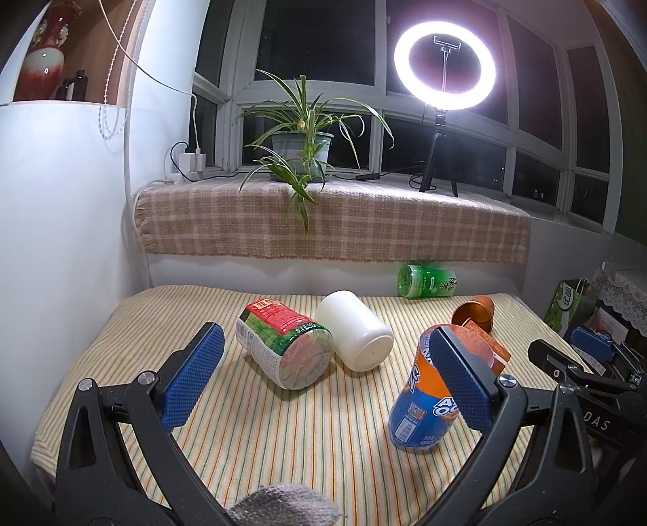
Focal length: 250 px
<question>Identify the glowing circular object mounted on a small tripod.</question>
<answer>A ring light.</answer>
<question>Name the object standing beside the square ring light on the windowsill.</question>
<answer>A potted plant; the light is round.</answer>
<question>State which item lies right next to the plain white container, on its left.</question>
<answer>The red and green labelled container.</answer>
<question>I want to know how far the point at 208,111 is from the camera. I need it in m. Reply in plain English.</question>
<answer>I'd estimate 0.856 m.</answer>
<question>Which is further off, the point at 410,289 or the red-green bottle at 286,344? Reply in plain English.</question>
<answer>The point at 410,289, by depth.</answer>
<question>The point at 416,293 closer than 0.2 m to the lens? (yes/no)</question>
<answer>No.</answer>
